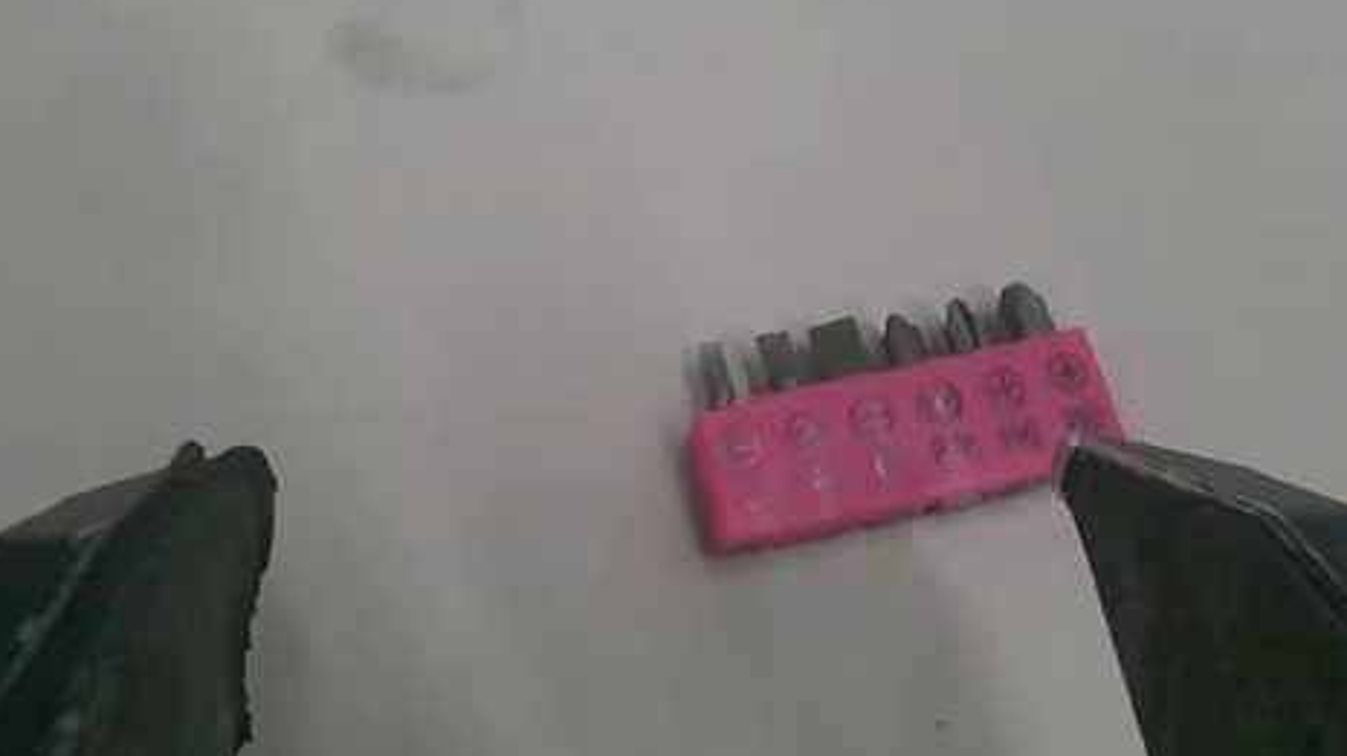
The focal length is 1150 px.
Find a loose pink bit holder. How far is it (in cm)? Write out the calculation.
Location: (890, 438)
Opposite edges: (692, 484), (1109, 397)
Apparent size = √((1109 - 692)² + (484 - 397)²) = 426 px
Actual size ≈ 5.2 cm
Distance from the camera = focal length · actual size / apparent size = 1150 · 5.2 / 426 = 14.0 cm
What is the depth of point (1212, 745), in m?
0.076
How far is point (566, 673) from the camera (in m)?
0.129
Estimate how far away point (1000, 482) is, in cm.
13.4
